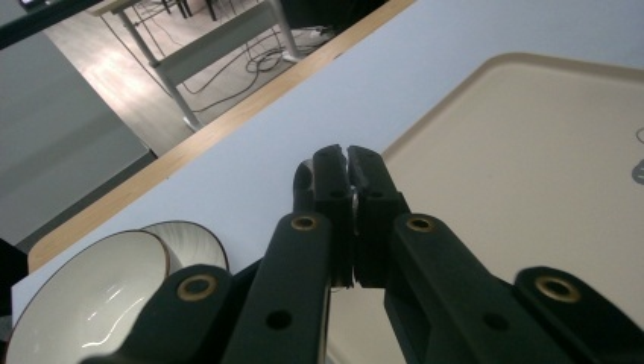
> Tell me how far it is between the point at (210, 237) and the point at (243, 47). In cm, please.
254.5 cm
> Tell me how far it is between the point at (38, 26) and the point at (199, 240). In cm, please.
94.7 cm
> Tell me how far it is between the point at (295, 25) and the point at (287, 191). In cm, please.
203.2 cm
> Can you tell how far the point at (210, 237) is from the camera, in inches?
11.5 in
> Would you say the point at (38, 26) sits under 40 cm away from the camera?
no
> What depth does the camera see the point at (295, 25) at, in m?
2.101 m
